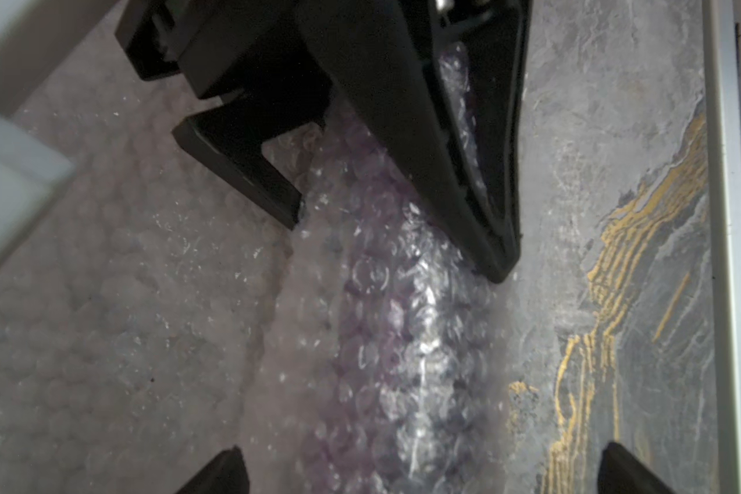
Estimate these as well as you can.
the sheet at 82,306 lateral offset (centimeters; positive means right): -13.1
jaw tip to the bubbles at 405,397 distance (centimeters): 1.6
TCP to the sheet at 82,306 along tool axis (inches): 2.5
